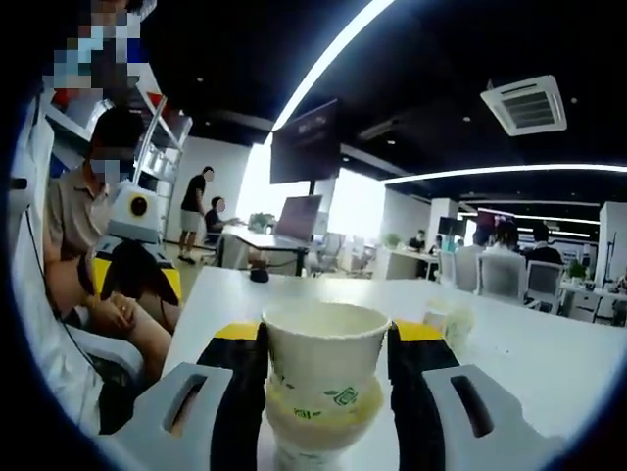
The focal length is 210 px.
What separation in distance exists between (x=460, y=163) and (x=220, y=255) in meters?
5.209

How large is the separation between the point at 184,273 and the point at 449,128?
495.7cm

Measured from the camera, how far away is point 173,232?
4.010 meters

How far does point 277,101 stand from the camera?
3.140m

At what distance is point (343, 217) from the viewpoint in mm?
5736

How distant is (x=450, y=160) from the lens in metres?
3.957

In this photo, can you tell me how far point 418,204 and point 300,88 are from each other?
5.494m

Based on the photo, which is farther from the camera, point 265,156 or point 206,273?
point 265,156

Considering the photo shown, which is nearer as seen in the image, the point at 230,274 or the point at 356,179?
the point at 230,274

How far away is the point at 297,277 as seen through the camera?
818mm

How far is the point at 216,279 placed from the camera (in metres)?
0.573

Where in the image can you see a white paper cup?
(322, 361)

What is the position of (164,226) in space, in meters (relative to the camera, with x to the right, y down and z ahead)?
(-2.797, -0.045, 2.827)

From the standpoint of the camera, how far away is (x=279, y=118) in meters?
3.204

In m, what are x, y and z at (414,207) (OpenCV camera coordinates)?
(2.973, -0.699, 6.345)

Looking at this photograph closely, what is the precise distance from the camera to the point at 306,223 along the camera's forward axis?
1.008 meters

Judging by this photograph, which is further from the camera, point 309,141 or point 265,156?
point 265,156

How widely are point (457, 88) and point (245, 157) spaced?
474.1 cm
